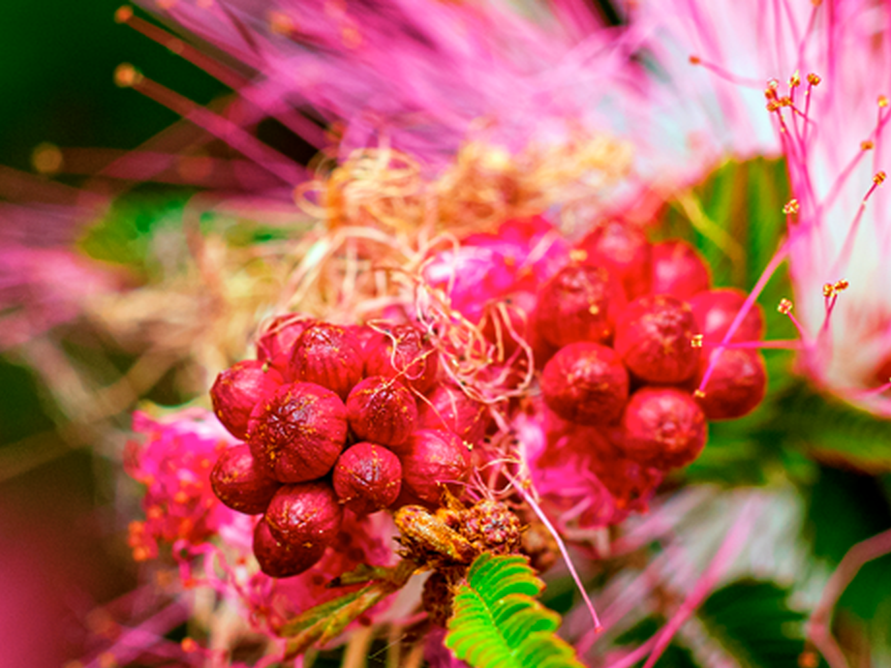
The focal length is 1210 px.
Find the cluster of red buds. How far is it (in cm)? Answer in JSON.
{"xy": [337, 432], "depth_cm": 5.2}
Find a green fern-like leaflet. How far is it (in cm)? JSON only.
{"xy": [529, 657], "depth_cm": 4.8}
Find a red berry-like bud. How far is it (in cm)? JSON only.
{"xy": [299, 432], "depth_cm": 5.2}
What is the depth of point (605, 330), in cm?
6.0
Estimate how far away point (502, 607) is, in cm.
5.0
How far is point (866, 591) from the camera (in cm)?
7.5
